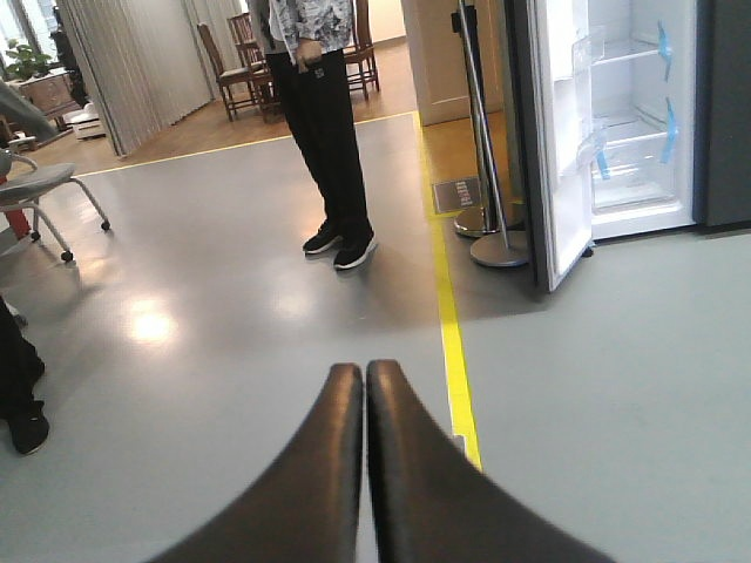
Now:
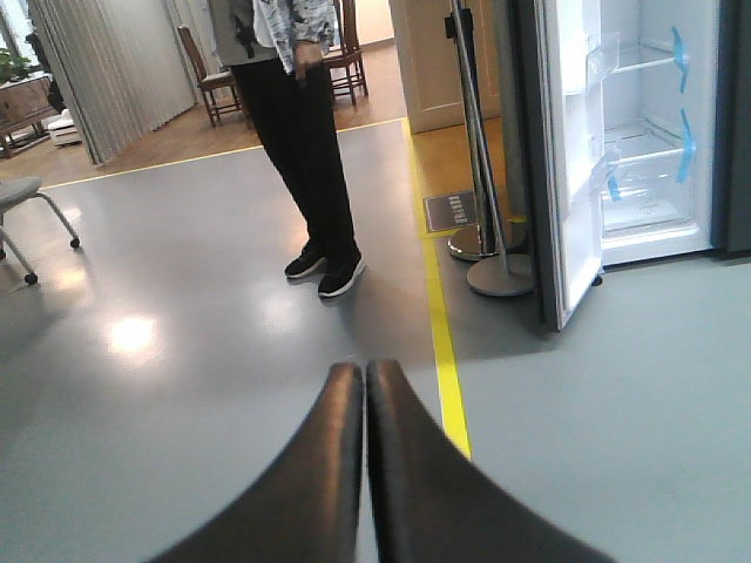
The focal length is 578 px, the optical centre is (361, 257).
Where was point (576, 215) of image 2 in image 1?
[566, 188]
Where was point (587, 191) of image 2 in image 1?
[575, 166]
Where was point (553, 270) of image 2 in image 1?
[545, 237]
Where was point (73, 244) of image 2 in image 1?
[104, 226]
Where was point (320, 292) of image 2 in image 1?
[336, 265]
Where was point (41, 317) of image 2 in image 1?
[78, 290]
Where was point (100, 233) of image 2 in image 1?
[127, 218]
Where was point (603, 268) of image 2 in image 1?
[594, 241]
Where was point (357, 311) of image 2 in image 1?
[369, 281]
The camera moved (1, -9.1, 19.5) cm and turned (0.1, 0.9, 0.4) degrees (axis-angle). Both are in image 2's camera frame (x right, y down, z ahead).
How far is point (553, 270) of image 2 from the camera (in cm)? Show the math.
Match in image 1: (545, 237)
Lens distortion: small
Corrected for the turn = (545, 237) rotated by (-0.1, -0.9, -0.4) degrees = (535, 237)
Parallax in y = 237 − 270 = -33 px
Pixels from centre = 237 − 257 = -20 px
Depth = (focal length × move down − pixels from centre × move ahead) / parallax = (578 × (-9.1) − (-20) × 19.5) / (-33) = (-5259.8 − (-390)) / (-33) = -4869.8 / (-33) = 147.6 cm
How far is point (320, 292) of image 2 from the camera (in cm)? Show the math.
Match in image 1: (336, 265)
Lens distortion: small
Corrected for the turn = (336, 265) rotated by (-0.1, -0.9, -0.4) degrees = (327, 266)
Parallax in y = 266 − 292 = -26 px
Pixels from centre = 266 − 257 = 9 px
Depth = (focal length × move down − pixels from centre × move ahead) / parallax = (578 × (-9.1) − 9 × 19.5) / (-26) = (-5259.8 − 175.5) / (-26) = -5435.3 / (-26) = 209.1 cm
